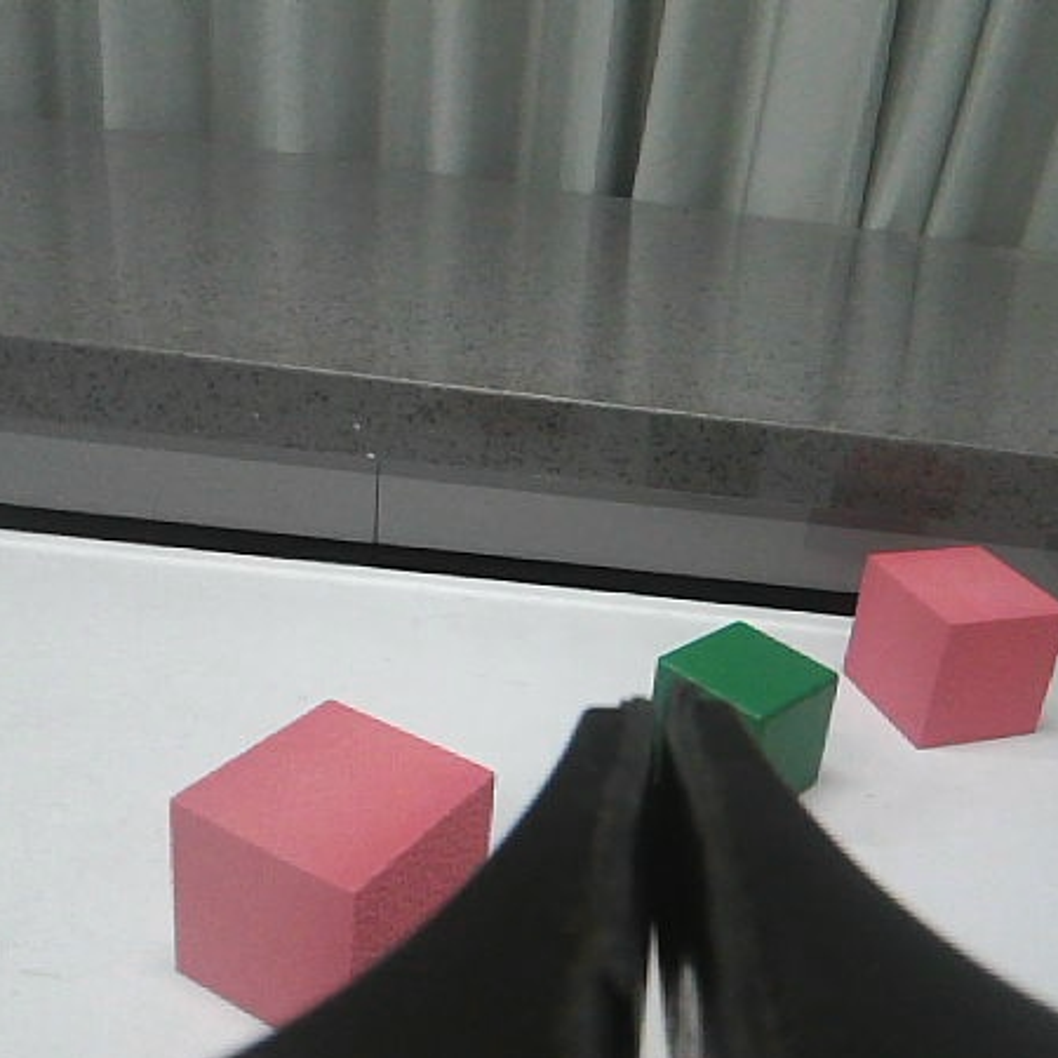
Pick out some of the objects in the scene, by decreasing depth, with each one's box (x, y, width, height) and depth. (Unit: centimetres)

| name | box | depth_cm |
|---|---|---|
| green cube | [654, 623, 183, 169] | 40.5 |
| red cube | [172, 701, 322, 322] | 29.1 |

